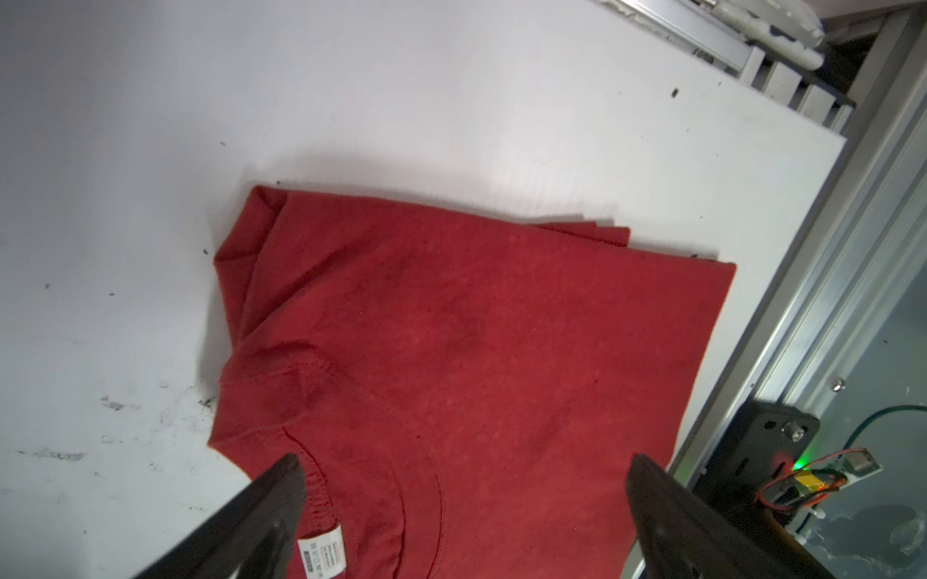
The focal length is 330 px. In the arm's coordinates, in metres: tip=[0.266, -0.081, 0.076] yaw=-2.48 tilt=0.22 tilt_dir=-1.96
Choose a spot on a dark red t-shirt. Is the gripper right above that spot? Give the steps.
Dark red t-shirt: pixel (465, 360)
Spot straight below the gripper: (440, 358)
Offset right in the picture ≈ 0.012 m
Offset up in the picture ≈ -0.003 m
Picture right, in the arm's axes = (cos(yaw), sin(yaw)) = (cos(-2.48), sin(-2.48)) = (-0.789, -0.614)
Picture up, in the arm's axes = (-sin(yaw), cos(yaw)) = (0.614, -0.789)
Move = offset right × picture right + offset up × picture up = 0.012 × (-0.789, -0.614) + (-0.003) × (0.614, -0.789) = (-0.011, -0.005) m
Goal = tip + move = (0.266, -0.081) + (-0.011, -0.005) = (0.255, -0.086) m
Distance to move = √((-0.011)² + (-0.005)²) = 0.012 m
Lined up (within 0.02 m)? 0.012 < 0.02, so yes
